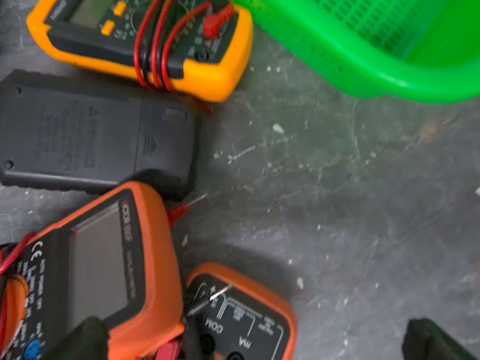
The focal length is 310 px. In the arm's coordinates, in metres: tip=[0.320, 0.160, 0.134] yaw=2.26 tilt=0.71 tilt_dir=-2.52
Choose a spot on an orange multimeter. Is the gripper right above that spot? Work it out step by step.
Orange multimeter: at (104, 274)
Spot straight below the gripper: (256, 283)
Offset right in the picture ≈ -0.076 m
Offset up in the picture ≈ 0.010 m
Picture right, in the arm's axes = (cos(yaw), sin(yaw)) = (cos(2.26), sin(2.26)) = (-0.636, 0.772)
Picture up, in the arm's axes = (-sin(yaw), cos(yaw)) = (-0.772, -0.636)
Move = offset right · picture right + offset up · picture up = -0.076 · (-0.636, 0.772) + 0.010 · (-0.772, -0.636) = (0.041, -0.065) m
Target = tip + move = (0.320, 0.160) + (0.041, -0.065) = (0.361, 0.095) m
Length of the move = √(0.041² + (-0.065)²) = 0.077 m
Lined up (within 0.02 m)? 0.077 ≥ 0.02, so no
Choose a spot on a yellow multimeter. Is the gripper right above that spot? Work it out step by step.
Yellow multimeter: at (138, 24)
Spot straight below the gripper: (256, 283)
Offset right in the picture ≈ -0.077 m
Offset up in the picture ≈ 0.147 m
Picture right, in the arm's axes = (cos(yaw), sin(yaw)) = (cos(2.26), sin(2.26)) = (-0.636, 0.772)
Picture up, in the arm's axes = (-sin(yaw), cos(yaw)) = (-0.772, -0.636)
Move = offset right · picture right + offset up · picture up = -0.077 · (-0.636, 0.772) + 0.147 · (-0.772, -0.636) = (-0.065, -0.153) m
Target = tip + move = (0.320, 0.160) + (-0.065, -0.153) = (0.255, 0.007) m
Length of the move = √((-0.065)² + (-0.153)²) = 0.166 m
Lined up (within 0.02 m)? 0.166 ≥ 0.02, so no
